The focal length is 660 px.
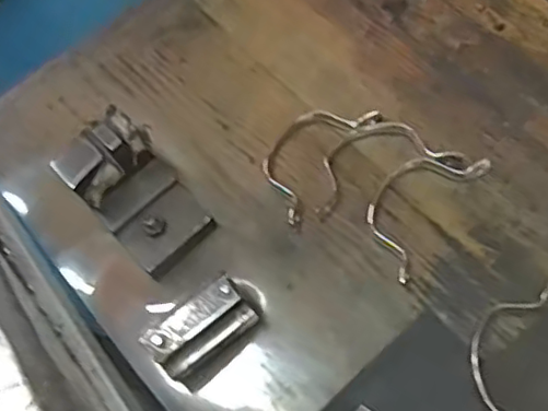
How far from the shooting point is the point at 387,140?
1.719ft

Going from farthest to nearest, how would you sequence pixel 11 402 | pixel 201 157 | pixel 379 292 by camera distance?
pixel 201 157, pixel 379 292, pixel 11 402

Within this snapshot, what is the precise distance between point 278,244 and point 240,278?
1.54 inches

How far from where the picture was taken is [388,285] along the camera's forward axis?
47.3cm

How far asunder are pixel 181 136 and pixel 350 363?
0.22 m

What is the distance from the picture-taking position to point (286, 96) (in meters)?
0.56

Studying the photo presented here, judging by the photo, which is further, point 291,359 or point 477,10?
point 477,10

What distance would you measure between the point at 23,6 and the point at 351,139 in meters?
1.35

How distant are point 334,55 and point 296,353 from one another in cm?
25.9

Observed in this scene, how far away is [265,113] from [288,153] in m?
0.05

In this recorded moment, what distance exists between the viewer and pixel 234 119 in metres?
0.55

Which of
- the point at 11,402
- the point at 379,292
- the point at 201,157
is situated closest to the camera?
the point at 11,402

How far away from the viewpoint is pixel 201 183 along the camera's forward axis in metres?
0.51

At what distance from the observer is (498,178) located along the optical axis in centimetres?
50.8

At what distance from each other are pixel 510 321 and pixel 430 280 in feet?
0.20

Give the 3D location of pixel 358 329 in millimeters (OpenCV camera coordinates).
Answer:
(59, 87, 463)

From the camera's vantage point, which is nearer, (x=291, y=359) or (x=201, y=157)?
(x=291, y=359)

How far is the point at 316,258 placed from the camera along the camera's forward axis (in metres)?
0.49

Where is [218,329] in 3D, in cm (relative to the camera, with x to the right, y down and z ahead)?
(-3.7, 8.2, 44.0)

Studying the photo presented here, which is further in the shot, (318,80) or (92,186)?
(318,80)

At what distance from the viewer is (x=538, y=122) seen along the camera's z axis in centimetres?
52.1

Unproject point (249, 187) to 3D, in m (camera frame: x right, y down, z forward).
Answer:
(-0.019, -0.014, 0.522)

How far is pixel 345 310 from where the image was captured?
0.47m
